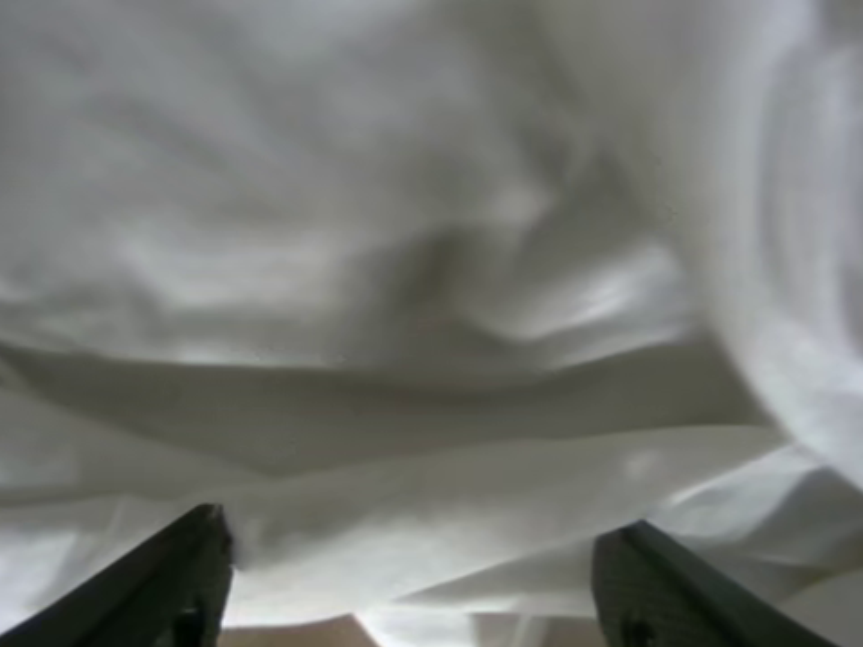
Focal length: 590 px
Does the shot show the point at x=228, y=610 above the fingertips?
no
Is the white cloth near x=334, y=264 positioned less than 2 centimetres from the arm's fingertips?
no
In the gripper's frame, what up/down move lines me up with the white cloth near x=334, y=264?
up: 4.1 centimetres
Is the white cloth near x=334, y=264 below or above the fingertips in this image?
above
